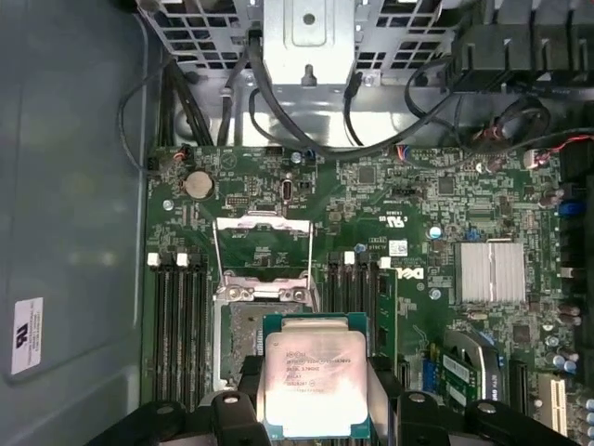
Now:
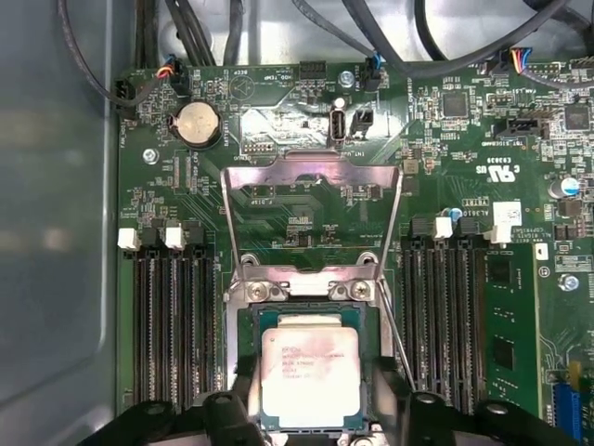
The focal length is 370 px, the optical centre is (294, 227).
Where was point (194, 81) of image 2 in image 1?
[197, 155]
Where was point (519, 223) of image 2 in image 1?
[405, 254]
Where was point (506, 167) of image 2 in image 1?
[398, 217]
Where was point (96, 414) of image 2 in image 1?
[127, 369]
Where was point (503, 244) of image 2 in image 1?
[384, 269]
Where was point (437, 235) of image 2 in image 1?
[345, 262]
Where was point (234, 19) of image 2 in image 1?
[225, 110]
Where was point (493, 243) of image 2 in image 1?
[380, 268]
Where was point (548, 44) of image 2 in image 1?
[433, 134]
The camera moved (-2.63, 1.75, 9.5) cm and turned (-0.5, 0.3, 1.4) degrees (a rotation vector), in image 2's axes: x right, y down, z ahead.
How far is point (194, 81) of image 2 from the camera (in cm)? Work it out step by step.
Match in image 1: (197, 155)
Lens distortion: small
Corrected for the turn = (197, 155) rotated by (0.5, -0.3, -1.4) degrees = (193, 154)
Parallax in y = 154 - 81 = 73 px
Pixels from centre = 154 - 227 = -73 px
Depth = (focal length * move down - pixels from centre * move ahead) / parallax = (370 * 1.75 - (-73) * 9.5) / 73 = (647.5 - (-693.5)) / 73 = 1341 / 73 = 18.4 cm
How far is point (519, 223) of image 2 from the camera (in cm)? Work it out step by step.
Match in image 1: (405, 254)
Lens distortion: small
Corrected for the turn = (405, 254) rotated by (0.5, -0.3, -1.4) degrees = (403, 248)
Parallax in x = 403 - 519 = -116 px
Pixels from centre = 403 - 294 = 109 px
Depth = (focal length * move right - pixels from centre * move ahead) / parallax = (370 * (-2.63) - 109 * 9.5) / (-116) = (-973.1 - 1035.5) / (-116) = -2008.6 / (-116) = 17.3 cm
